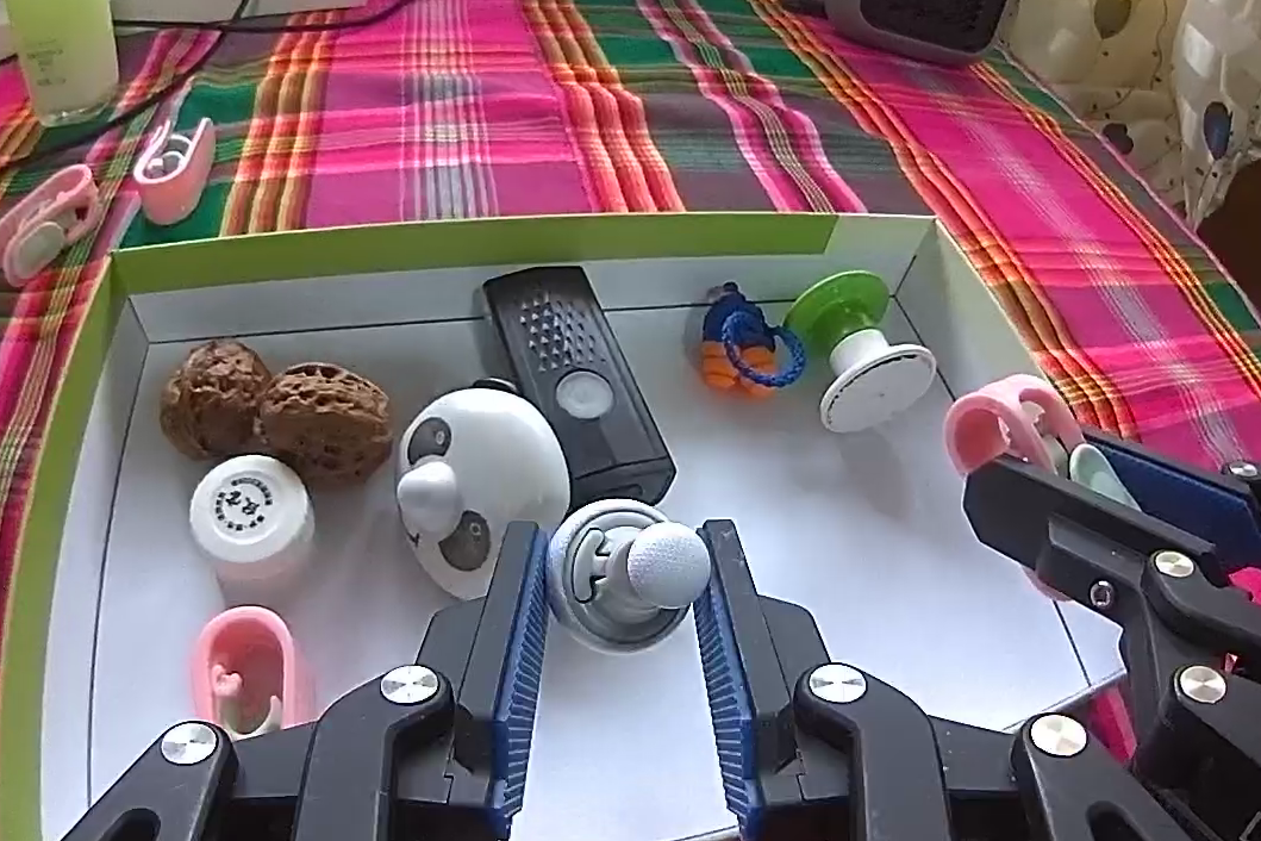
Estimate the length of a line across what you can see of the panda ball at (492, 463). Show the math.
True size ~ 3.8 cm
Opposite edges: (410, 543), (541, 416)
Size in pixels = sqrt((541 - 410)**2 + (543 - 416)**2) = 182 px
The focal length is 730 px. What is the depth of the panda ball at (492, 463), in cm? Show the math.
Depth = focal length * true size / size in pixels = 730 * 3.8 / 182 = 15.2 cm
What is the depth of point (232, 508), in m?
0.133
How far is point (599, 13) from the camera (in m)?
0.365
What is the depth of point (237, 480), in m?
0.138
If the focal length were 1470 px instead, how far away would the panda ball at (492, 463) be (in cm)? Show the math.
Depth = focal length * true size / size in pixels = 1470 * 3.8 / 182 = 30.7 cm
